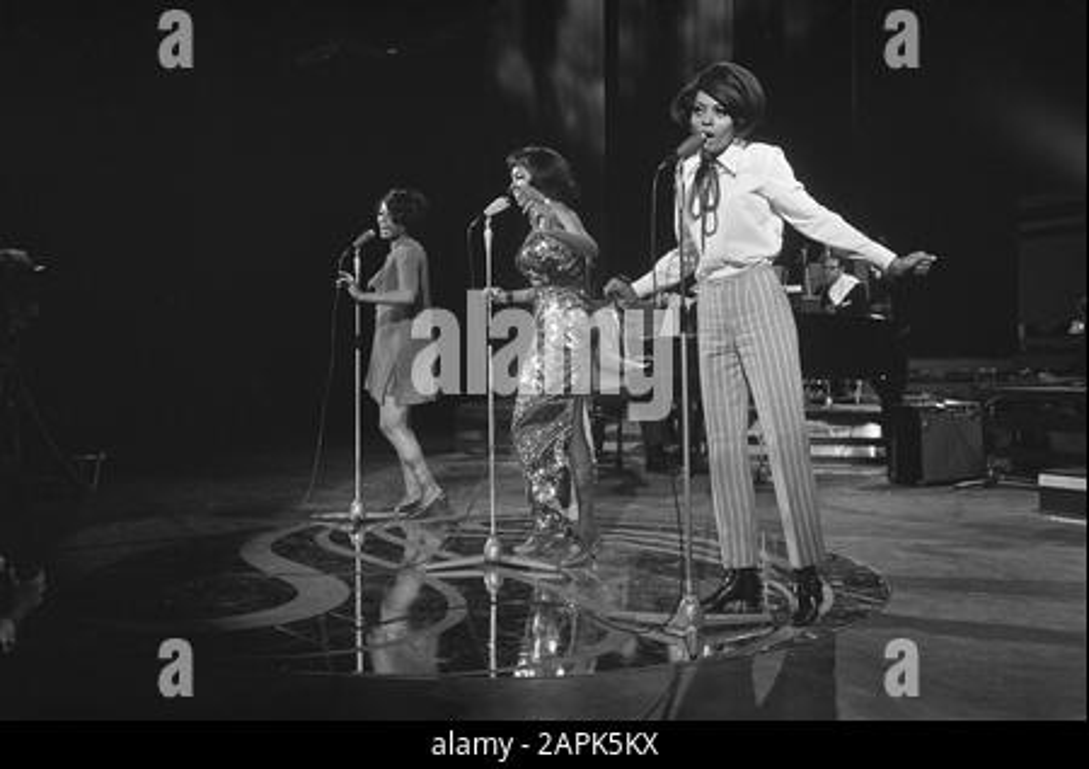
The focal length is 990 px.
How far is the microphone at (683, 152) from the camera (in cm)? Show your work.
Opposite edges: (665, 167), (701, 134)
Actual span across the view ≈ 14.5 cm
Span in the image = √((701 − 665)² + (167 − 134)²) = 49 px
Distance = focal length × actual span ÷ span in the image = 990 × 14.5 ÷ 49 = 293.0 cm
